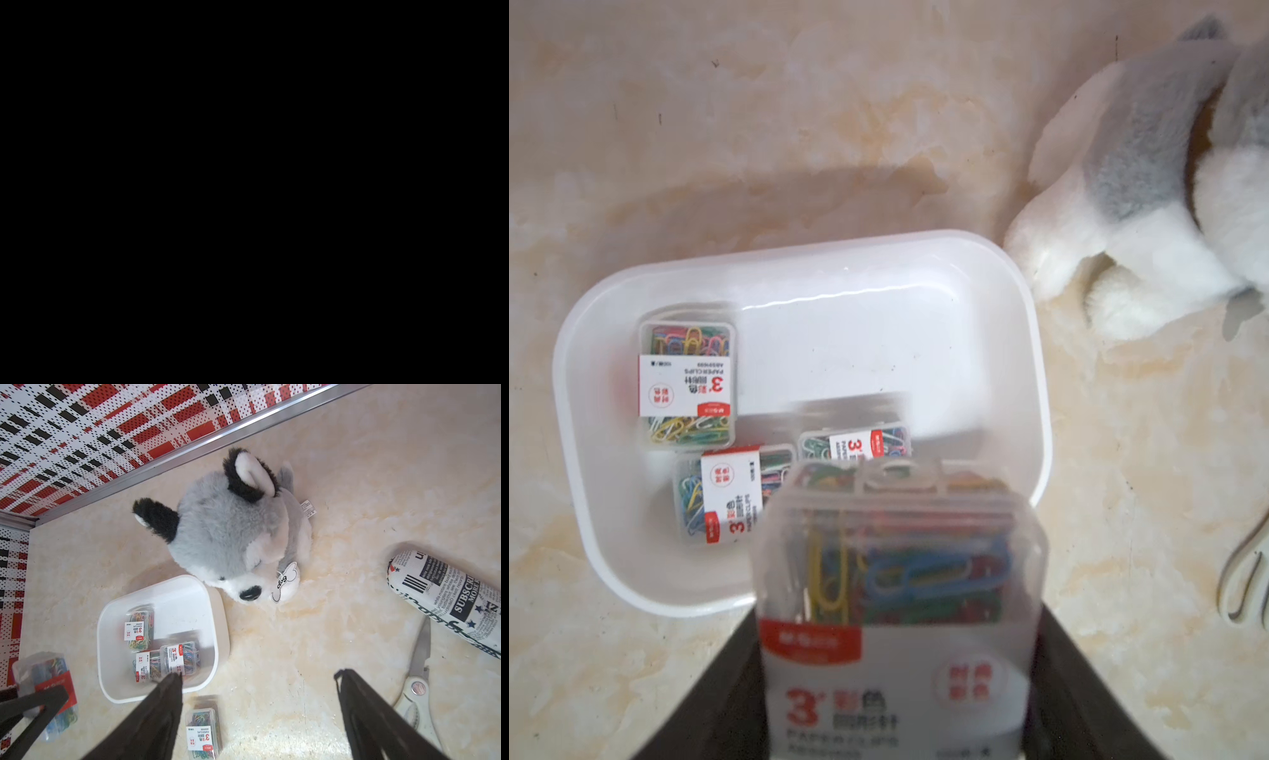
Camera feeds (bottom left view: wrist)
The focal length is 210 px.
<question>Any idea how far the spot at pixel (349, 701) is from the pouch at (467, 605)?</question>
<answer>Approx. 9.9 inches</answer>
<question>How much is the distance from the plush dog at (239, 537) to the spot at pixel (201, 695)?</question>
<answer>Approx. 12.9 inches</answer>
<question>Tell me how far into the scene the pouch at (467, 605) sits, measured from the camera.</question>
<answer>Approx. 9.0 inches</answer>
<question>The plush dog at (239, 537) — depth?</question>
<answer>Approx. 6.3 inches</answer>
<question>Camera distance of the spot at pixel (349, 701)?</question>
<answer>Approx. 3.4 inches</answer>
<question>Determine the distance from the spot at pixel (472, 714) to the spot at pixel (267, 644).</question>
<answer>Approx. 10.4 inches</answer>
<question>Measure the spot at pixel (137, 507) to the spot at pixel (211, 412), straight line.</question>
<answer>Approx. 15.1 inches</answer>
